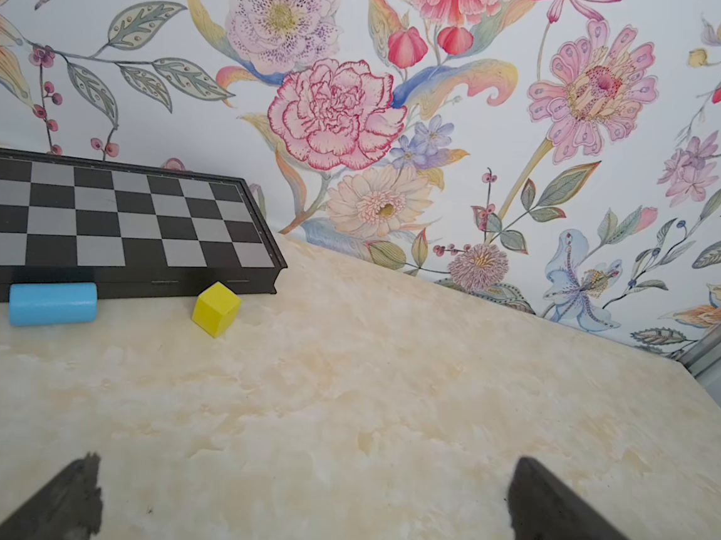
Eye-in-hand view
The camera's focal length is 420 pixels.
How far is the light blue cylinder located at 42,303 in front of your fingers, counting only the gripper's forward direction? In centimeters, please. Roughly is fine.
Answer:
It's 20 centimeters.
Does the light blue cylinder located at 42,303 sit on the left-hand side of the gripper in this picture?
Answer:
Yes.
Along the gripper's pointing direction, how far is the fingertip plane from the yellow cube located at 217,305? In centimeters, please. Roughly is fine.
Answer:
Still 25 centimeters.
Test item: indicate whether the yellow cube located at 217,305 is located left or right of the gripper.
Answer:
Left, that's it.
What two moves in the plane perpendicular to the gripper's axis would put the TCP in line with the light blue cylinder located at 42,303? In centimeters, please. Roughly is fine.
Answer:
Go 20 centimeters left and 9 centimeters down.
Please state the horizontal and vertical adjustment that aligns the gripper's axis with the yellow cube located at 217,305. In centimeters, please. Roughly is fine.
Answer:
You'd move 8 centimeters left and 12 centimeters down.
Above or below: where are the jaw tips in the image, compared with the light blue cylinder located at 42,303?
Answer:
The jaw tips appear below the light blue cylinder located at 42,303 in the image.
